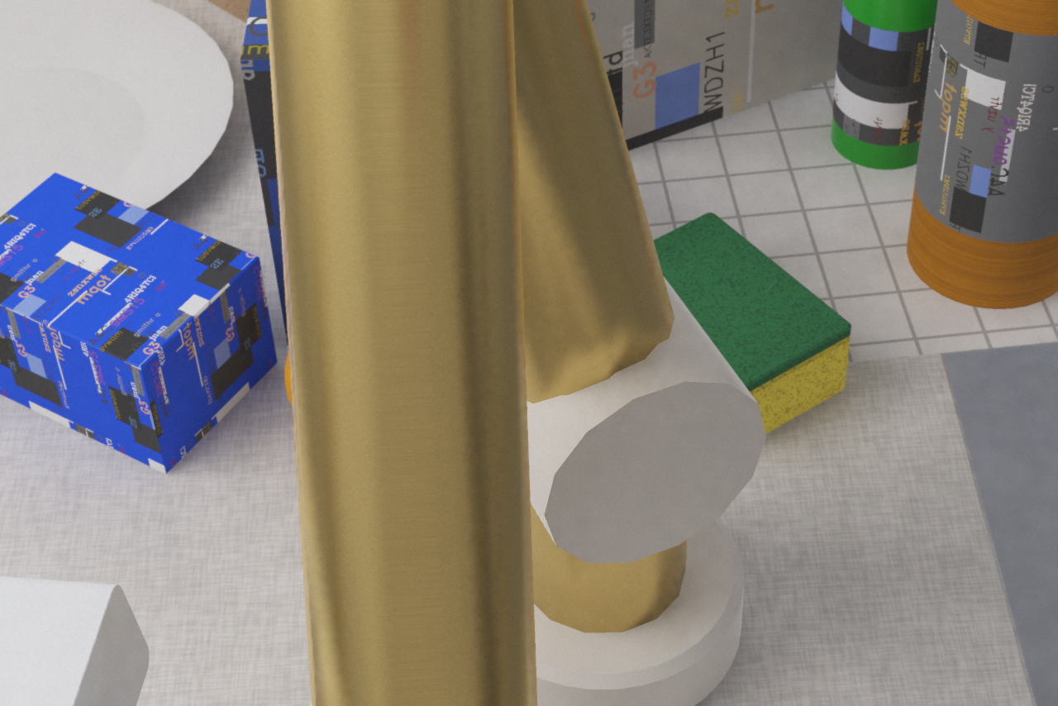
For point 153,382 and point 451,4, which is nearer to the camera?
point 451,4

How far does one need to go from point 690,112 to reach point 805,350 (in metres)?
0.206

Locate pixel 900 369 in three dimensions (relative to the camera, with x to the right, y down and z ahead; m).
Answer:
(0.164, 0.007, 0.881)

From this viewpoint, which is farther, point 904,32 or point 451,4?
point 904,32

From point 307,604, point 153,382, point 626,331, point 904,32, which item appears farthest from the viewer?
point 904,32

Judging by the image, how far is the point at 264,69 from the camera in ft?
2.617

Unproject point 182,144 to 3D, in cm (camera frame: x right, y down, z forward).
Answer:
(-17.2, -10.4, 99.2)

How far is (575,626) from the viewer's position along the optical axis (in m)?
0.739

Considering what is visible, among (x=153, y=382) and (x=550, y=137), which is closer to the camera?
(x=550, y=137)

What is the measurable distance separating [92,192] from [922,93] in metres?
0.390

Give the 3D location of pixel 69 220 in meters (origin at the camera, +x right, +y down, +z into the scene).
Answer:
(-0.201, -0.058, 0.874)

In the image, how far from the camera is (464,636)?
527 millimetres

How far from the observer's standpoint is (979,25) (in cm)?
81.1

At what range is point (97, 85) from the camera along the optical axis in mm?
1046

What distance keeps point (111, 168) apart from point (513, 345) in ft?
1.718

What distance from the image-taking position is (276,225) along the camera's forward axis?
0.855 m

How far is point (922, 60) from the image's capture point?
3.072ft

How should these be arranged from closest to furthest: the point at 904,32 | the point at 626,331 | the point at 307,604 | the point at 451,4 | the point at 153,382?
the point at 451,4, the point at 307,604, the point at 626,331, the point at 153,382, the point at 904,32

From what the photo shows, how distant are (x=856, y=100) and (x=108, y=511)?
1.316 feet

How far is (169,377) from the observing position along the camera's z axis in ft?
2.712

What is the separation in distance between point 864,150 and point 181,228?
1.101 feet

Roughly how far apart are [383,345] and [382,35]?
3.06 inches

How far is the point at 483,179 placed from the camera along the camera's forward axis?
504 mm
